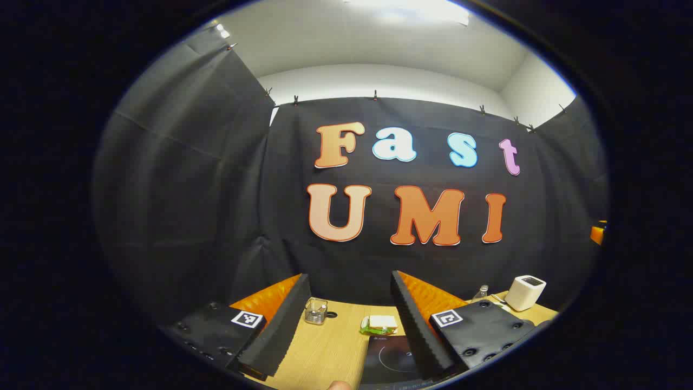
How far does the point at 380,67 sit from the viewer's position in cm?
143.4

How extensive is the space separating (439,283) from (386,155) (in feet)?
2.564

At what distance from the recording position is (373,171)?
2.754ft

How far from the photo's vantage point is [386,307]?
606mm

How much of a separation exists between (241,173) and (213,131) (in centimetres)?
28.4

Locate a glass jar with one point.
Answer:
[315, 311]

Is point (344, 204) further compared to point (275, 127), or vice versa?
point (275, 127)

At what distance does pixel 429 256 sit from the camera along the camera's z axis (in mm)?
692

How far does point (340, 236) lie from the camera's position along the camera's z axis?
2.581ft

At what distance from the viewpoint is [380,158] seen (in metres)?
0.852

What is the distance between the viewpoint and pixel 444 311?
65 millimetres

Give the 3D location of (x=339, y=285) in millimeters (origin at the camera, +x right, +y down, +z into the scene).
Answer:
(-32, 479, 732)

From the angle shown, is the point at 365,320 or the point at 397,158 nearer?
the point at 365,320

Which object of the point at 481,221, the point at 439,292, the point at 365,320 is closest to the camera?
the point at 439,292

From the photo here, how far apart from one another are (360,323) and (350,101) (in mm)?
1393

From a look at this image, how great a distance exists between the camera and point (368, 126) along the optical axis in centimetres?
92.7

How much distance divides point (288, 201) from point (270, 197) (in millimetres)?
105

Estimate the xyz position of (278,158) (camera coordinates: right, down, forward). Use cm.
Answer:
(-39.6, -26.1, 94.0)

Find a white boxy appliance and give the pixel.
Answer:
(524, 292)

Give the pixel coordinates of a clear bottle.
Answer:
(481, 293)
